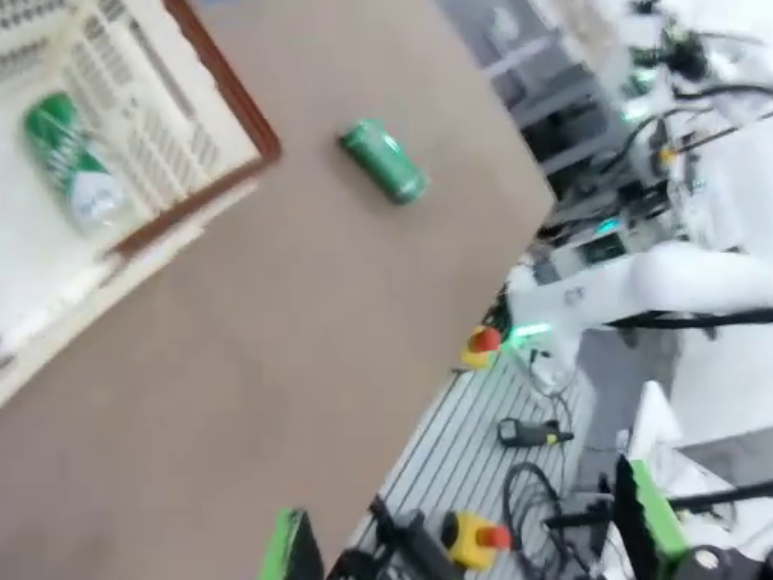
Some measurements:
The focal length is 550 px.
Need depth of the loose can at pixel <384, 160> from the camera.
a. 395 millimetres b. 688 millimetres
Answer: b.
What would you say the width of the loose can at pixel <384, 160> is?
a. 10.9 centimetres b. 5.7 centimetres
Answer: b.
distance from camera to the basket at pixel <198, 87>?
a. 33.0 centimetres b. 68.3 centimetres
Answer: a.
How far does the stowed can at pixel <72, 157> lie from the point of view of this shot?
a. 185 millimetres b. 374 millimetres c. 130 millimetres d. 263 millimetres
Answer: b.
